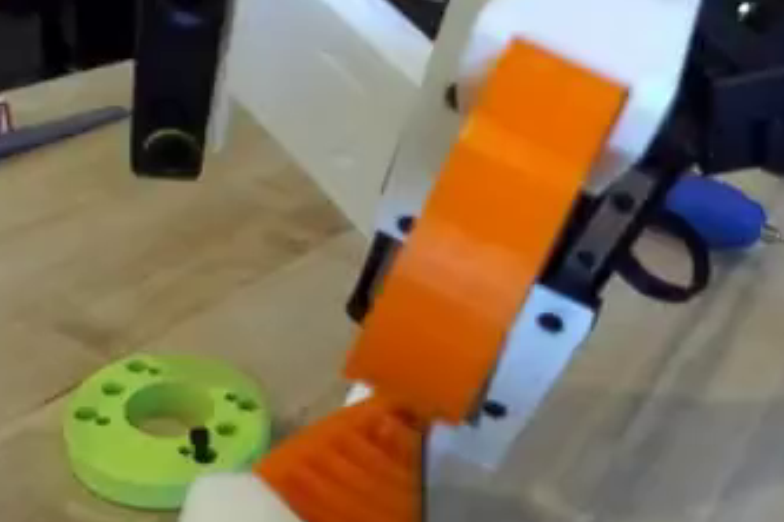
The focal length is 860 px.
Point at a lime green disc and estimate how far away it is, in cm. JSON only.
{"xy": [168, 415], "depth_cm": 40.4}
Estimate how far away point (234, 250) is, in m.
0.535
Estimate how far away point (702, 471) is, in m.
0.431
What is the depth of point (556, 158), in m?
0.118
